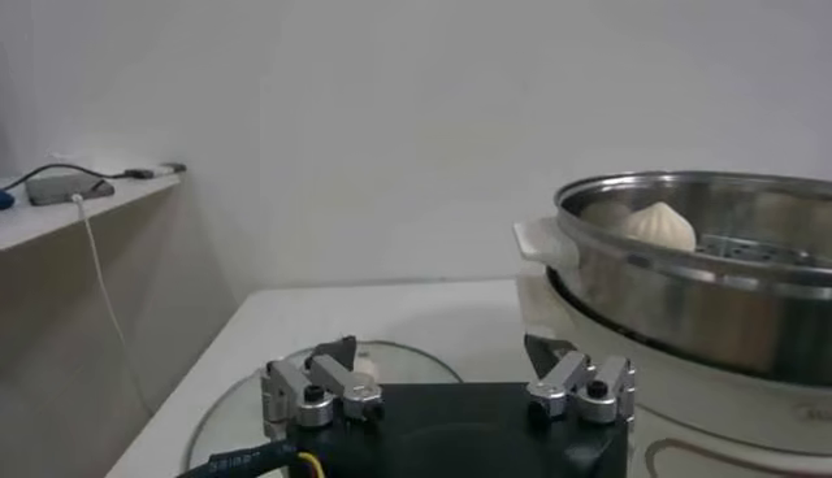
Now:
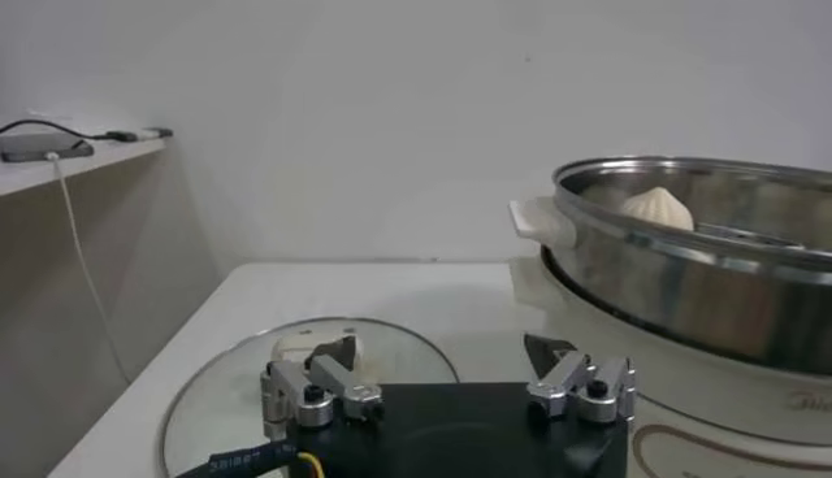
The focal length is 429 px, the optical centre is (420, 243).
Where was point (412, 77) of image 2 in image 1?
[415, 103]
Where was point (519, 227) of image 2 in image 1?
[523, 250]
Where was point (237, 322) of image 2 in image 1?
[254, 349]
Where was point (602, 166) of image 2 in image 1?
[603, 184]
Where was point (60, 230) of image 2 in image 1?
[81, 265]
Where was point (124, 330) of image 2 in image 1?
[143, 359]
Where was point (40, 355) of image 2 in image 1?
[64, 386]
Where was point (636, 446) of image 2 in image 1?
[649, 459]
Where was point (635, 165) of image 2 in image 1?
[635, 181]
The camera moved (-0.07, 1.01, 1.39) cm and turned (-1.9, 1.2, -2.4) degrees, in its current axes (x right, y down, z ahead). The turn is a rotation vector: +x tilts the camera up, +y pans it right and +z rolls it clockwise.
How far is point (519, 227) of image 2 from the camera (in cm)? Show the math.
Same point in image 1: (523, 250)
Lens distortion: small
Without the rotation = (523, 250) rotated by (1.9, -1.2, 2.4) degrees = (513, 240)
Shift in y = 240 - 227 = 13 px
Pixels from centre = 240 - 243 = -3 px
Depth = (focal length · move down - pixels from centre · move ahead) / shift = (429 · 1.01 - (-3) · 1.39) / 13 = (433.29 - (-4.17)) / 13 = 437.46 / 13 = 33.7 cm
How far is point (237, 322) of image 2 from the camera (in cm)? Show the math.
Same point in image 1: (254, 349)
Lens distortion: small
Without the rotation = (254, 349) rotated by (1.9, -1.2, 2.4) degrees = (241, 328)
Shift in y = 328 - 322 = 6 px, too small to triangulate
Estimated depth ≈ 55.0 cm
